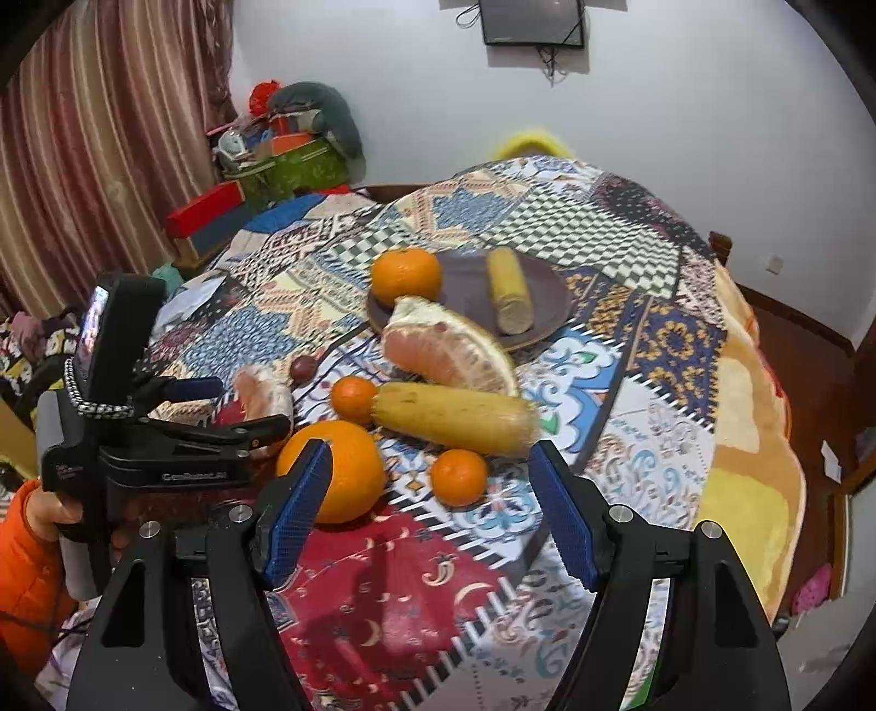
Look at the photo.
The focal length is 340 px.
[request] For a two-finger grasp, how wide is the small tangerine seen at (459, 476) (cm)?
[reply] 3.2 centimeters
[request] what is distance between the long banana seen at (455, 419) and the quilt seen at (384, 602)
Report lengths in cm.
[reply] 10.6 centimeters
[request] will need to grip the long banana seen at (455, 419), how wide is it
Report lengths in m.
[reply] 0.034 meters
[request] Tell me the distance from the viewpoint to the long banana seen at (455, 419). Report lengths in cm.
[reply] 18.2 centimeters
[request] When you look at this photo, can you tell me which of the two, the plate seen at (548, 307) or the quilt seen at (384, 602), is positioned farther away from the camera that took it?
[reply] the plate
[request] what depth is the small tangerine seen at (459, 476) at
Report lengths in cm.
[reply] 17.3 centimeters
